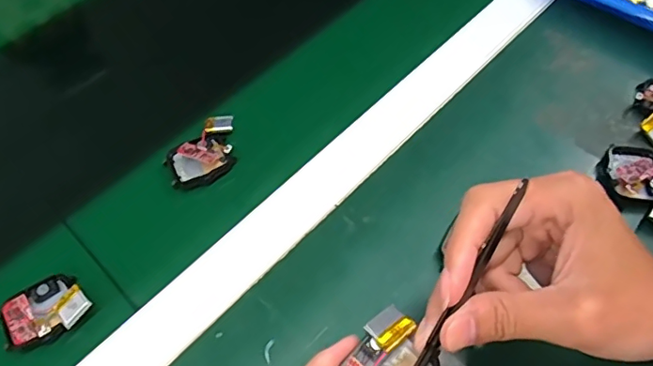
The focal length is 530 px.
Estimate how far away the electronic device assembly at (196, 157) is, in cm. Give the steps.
Endpoints: (173, 184), (232, 132)
Real span ≈ 6.1 cm
Apparent span = √((232 − 173)² + (184 − 132)²) = 79 px
Distance = focal length × real span / apparent span = 530 × 6.1 / 79 = 40.9 cm
